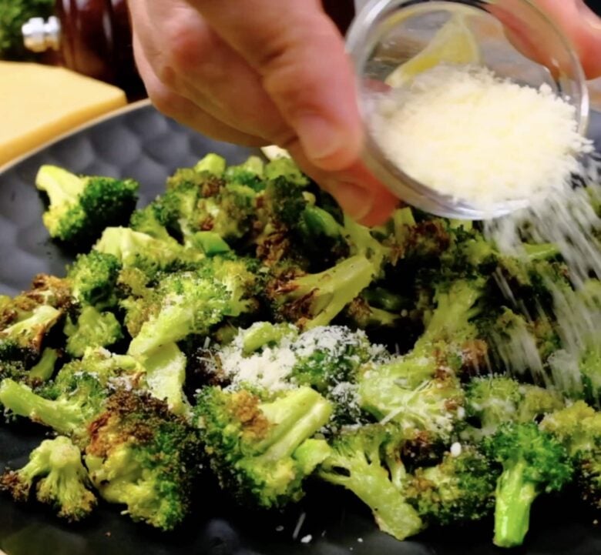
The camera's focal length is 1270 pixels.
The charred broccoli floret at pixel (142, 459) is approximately 1.3 inches in width.
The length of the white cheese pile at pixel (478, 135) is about 2.4 inches.
